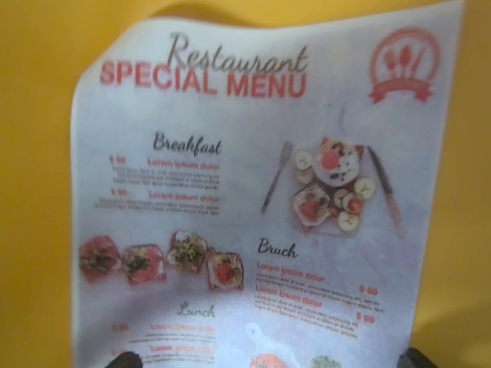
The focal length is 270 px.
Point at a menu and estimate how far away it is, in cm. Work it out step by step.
Position in the image: (257, 144)
Endpoints: (73, 234), (426, 234)
Span in pixels = 426 - 73 = 353 px
Real span ≈ 14.2 cm
Depth = focal length * real span / span in pixels = 270 * 14.2 / 353 = 10.9 cm
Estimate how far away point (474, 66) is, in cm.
8.1
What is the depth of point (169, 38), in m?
0.105
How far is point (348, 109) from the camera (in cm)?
9.6
